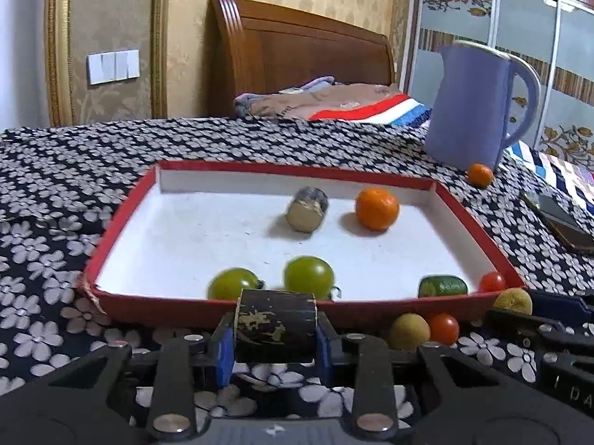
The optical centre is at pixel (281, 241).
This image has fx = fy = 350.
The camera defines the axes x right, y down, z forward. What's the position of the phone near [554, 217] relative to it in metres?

(0.427, -0.032, 0.400)

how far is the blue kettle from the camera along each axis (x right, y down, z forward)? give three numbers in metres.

(0.343, -0.205, 0.516)

